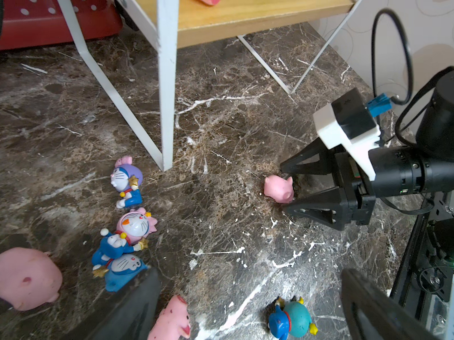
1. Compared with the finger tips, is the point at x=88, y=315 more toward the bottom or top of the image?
bottom
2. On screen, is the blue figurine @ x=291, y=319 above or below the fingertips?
below
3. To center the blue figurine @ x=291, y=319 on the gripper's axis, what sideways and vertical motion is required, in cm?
4.5 right, then 13.3 down
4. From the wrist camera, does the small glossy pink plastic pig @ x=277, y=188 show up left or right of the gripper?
right
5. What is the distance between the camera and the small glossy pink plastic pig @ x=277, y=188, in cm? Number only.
26.0
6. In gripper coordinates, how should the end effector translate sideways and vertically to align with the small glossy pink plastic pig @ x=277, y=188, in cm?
4.0 right, then 5.1 down
